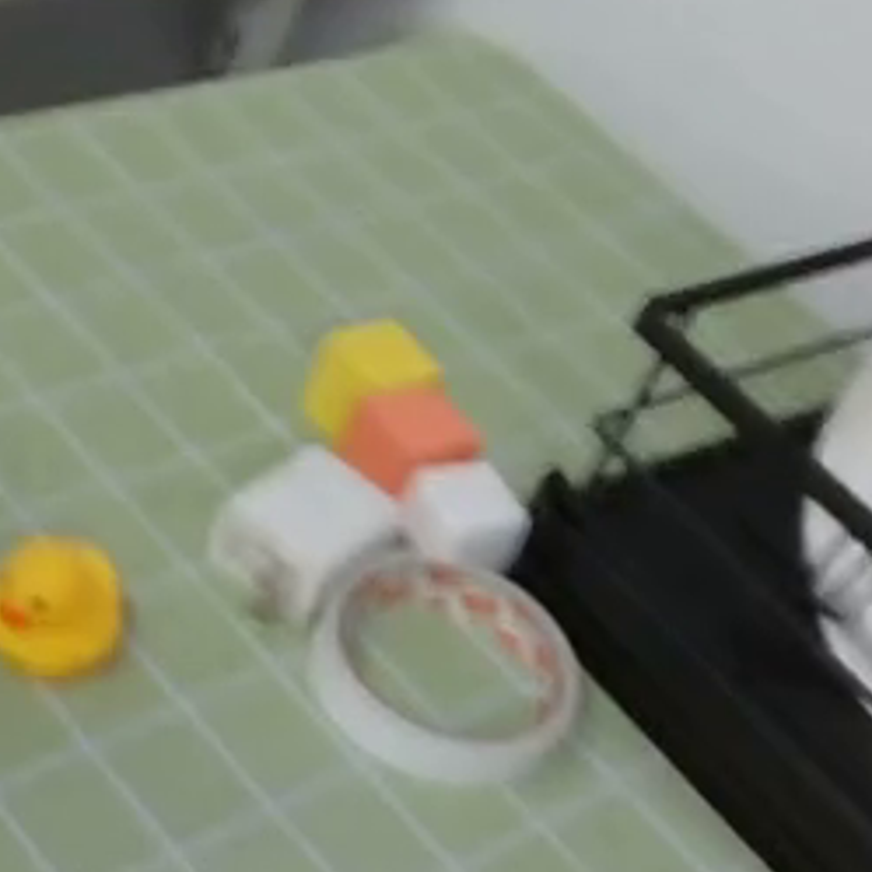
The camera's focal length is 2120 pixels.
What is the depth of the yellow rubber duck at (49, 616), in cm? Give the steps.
Actual size ~ 4.4 cm
Opposite edges: (49, 537), (49, 677)
Apparent size = 677 - 537 = 140 px
Distance from the camera = focal length * actual size / apparent size = 2120 * 4.4 / 140 = 66.6 cm
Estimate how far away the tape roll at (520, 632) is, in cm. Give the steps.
Actual size ~ 8.9 cm
Opposite edges: (316, 628), (576, 714)
Apparent size = sqrt((576 - 316)**2 + (714 - 628)**2) = 274 px
Distance from the camera = focal length * actual size / apparent size = 2120 * 8.9 / 274 = 68.9 cm
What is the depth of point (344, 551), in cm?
70.9
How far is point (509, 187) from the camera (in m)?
0.893
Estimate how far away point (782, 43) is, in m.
0.972
